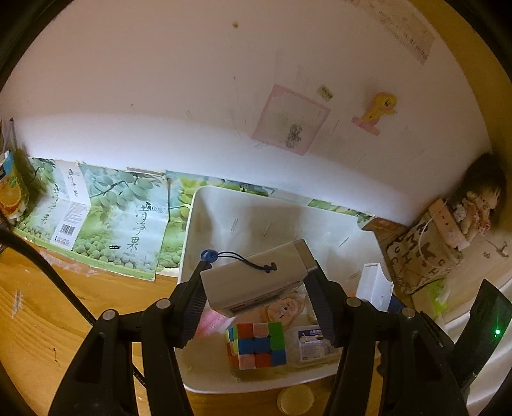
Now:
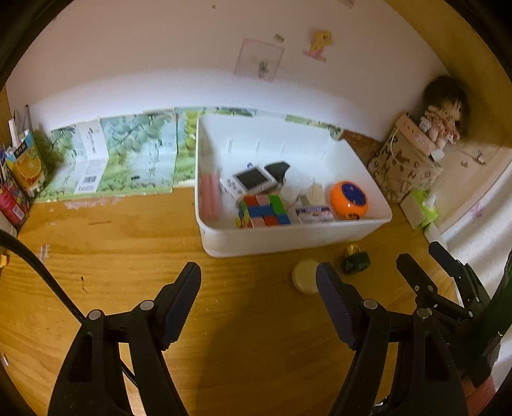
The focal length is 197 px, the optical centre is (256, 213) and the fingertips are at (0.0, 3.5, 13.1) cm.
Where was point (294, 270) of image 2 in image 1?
[281, 393]
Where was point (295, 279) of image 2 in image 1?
[280, 404]
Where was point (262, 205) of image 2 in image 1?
[258, 337]
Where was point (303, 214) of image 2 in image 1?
[306, 337]
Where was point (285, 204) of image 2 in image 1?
[287, 319]
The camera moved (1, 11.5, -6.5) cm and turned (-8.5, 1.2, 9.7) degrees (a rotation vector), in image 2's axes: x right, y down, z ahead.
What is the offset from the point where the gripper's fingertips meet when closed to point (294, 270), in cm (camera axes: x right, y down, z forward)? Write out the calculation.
Same point in image 1: (281, 393)
Lens distortion: too large to triangulate
Depth ~ 26.6 cm
Right of the camera ~ 5.3 cm
Down from the camera ~ 8.0 cm
From the fingertips = (right, down, depth) - fingertips = (5.3, 8.0, 26.6) - (0.0, 3.5, 13.1) = (5.3, 4.5, 13.5) cm
Between the fingers? no
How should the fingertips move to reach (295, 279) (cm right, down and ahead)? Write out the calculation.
Same point in image 1: (280, 404)
Lens distortion: too large to triangulate
Depth ~ 25.7 cm
Right of the camera ~ 5.3 cm
Down from the camera ~ 9.1 cm
From the fingertips = (right, down, depth) - fingertips = (5.3, 9.1, 25.7) - (0.0, 3.5, 13.1) = (5.3, 5.6, 12.6) cm
Between the fingers? no
